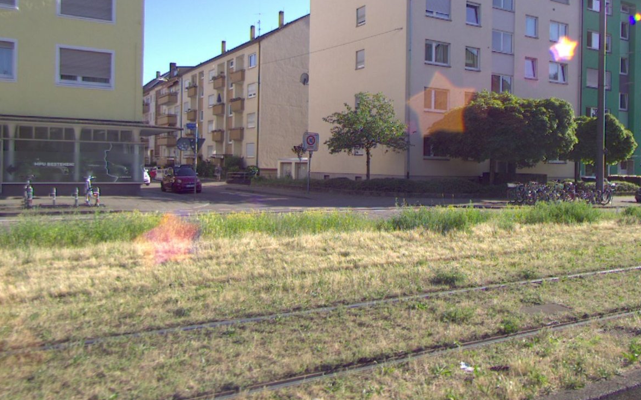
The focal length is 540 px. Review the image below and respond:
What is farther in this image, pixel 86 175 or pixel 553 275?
pixel 86 175

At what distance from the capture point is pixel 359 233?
1034 cm

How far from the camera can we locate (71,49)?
22.8m

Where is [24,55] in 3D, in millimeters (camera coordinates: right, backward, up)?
(-12066, -21910, 5677)

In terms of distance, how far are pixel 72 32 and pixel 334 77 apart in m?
19.5

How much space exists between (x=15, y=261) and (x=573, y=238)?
1000 centimetres

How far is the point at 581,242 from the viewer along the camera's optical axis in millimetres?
10563

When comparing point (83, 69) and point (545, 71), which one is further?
point (545, 71)

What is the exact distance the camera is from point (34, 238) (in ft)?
28.1

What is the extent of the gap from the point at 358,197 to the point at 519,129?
28.9 feet

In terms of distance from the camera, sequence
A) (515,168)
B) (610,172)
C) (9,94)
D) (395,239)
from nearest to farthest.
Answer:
1. (395,239)
2. (9,94)
3. (515,168)
4. (610,172)

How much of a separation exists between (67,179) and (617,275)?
2161 cm

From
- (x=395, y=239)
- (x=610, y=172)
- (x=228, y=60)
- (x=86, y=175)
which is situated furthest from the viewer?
(x=228, y=60)

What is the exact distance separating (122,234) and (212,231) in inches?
62.8

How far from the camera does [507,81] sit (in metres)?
36.2

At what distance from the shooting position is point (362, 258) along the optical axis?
813 centimetres

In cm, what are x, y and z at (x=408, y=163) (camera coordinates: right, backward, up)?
(529, -3200, 209)

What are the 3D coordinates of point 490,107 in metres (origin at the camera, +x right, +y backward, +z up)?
(8.87, -27.53, 4.64)

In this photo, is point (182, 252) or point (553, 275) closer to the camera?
point (553, 275)

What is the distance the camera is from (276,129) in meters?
51.2

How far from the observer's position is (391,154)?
1282 inches

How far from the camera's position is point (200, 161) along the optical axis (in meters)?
58.2

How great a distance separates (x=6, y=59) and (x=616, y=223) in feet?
75.2
